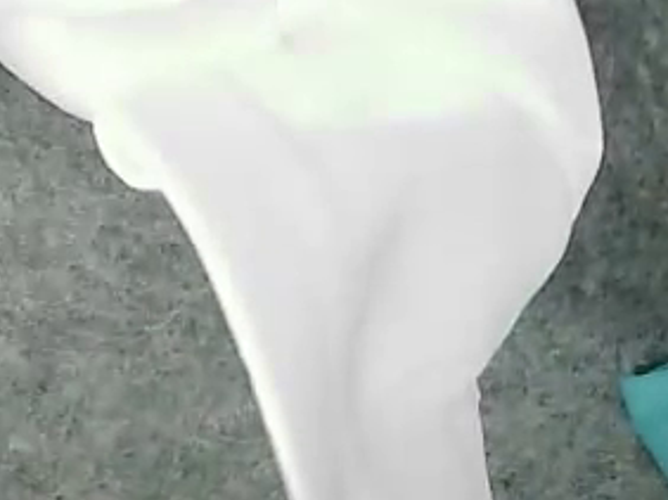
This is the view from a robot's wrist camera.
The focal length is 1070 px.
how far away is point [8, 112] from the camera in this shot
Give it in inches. About 8.6 inches
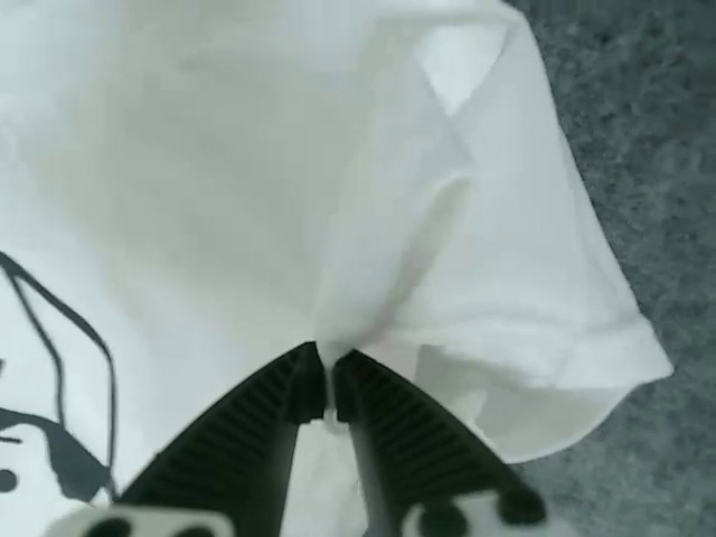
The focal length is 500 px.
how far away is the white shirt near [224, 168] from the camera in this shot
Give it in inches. About 6.0 inches
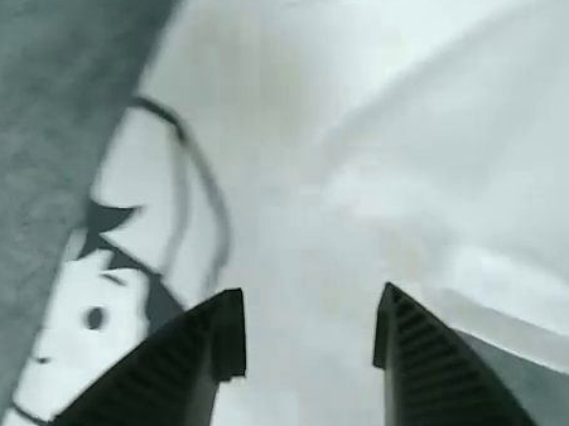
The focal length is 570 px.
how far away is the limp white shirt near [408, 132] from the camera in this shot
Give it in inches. About 8.1 inches
